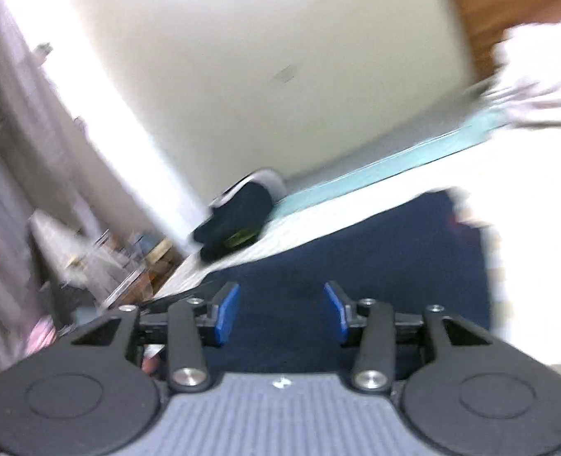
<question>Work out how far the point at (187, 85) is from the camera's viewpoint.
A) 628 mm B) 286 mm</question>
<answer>A</answer>
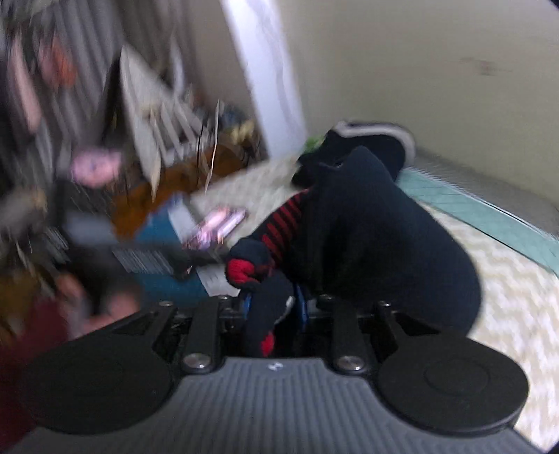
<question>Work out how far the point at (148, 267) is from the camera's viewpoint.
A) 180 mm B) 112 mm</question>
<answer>A</answer>
